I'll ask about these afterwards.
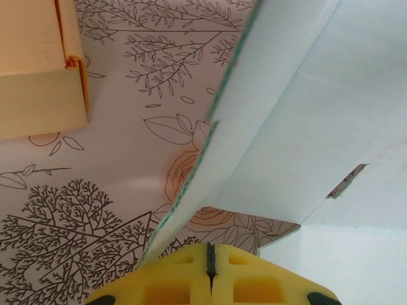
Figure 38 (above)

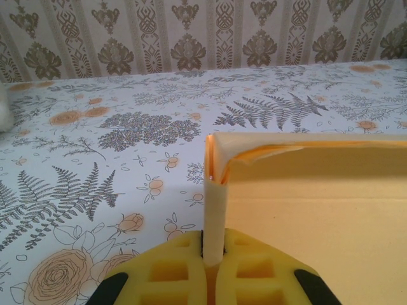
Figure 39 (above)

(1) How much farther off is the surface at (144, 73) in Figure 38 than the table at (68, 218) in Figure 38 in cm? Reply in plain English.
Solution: by 3.4 centimetres
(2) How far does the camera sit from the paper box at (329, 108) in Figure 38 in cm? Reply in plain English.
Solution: Approximately 8.1 centimetres.
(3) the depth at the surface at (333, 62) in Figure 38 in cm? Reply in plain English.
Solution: Close to 7.1 centimetres.
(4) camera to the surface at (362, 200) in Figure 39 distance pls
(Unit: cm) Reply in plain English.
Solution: Somewhere near 12.0 centimetres.
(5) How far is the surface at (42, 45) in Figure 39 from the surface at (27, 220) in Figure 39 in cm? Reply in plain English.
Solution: ~39.7 centimetres
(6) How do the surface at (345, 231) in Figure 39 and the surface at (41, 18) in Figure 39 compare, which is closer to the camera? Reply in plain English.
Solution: The closer one is the surface at (345, 231) in Figure 39.
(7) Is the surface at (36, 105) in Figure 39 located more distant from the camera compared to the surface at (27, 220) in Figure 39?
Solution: Yes.
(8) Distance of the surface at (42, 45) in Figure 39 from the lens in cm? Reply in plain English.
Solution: I'd say 45.9 centimetres.
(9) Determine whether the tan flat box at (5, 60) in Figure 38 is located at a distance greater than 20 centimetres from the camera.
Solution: No.
